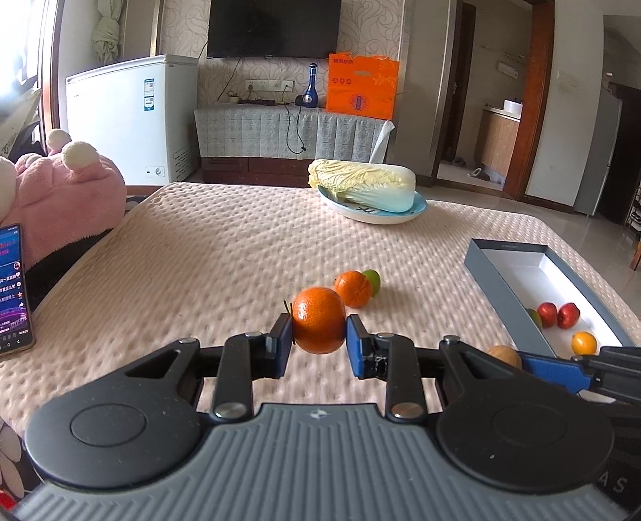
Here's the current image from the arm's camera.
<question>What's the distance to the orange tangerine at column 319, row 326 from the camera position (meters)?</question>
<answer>0.15</answer>
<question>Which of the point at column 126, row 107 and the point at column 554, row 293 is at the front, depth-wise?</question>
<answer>point at column 554, row 293</answer>
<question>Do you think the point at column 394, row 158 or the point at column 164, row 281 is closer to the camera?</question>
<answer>point at column 164, row 281</answer>
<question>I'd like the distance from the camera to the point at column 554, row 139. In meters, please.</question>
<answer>1.99</answer>
